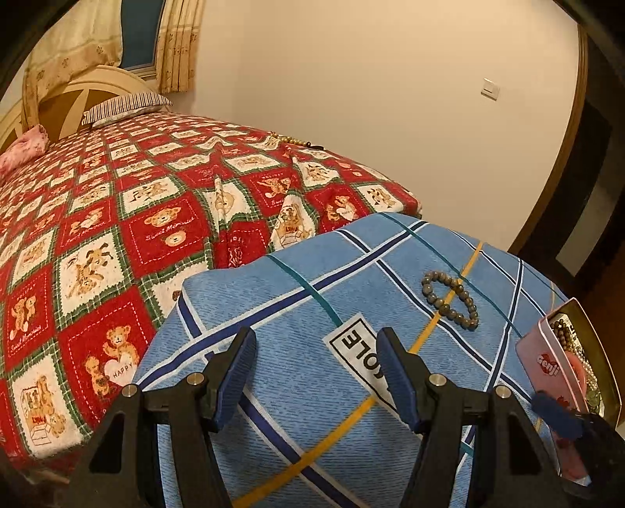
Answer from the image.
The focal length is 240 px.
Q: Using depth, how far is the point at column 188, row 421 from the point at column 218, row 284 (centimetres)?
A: 9.5 centimetres
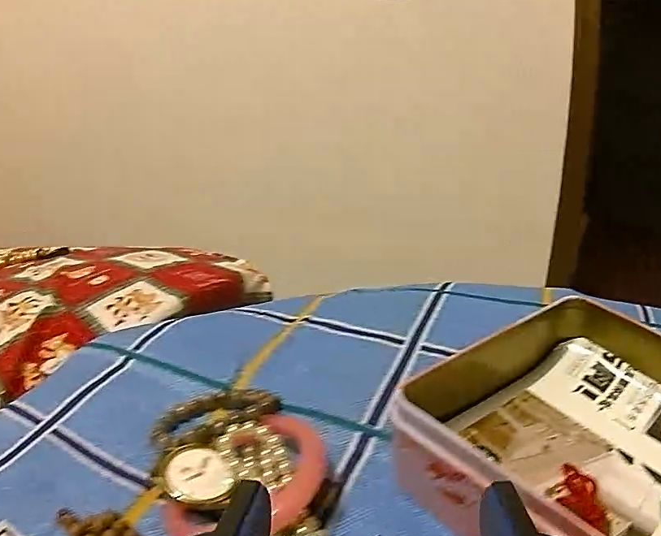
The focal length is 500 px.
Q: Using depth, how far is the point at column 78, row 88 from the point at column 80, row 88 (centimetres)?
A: 1.0 centimetres
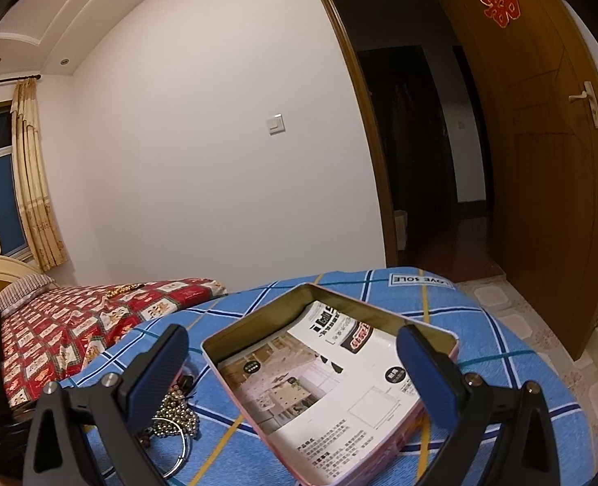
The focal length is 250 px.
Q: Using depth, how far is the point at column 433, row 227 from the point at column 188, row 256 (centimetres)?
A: 229.1 centimetres
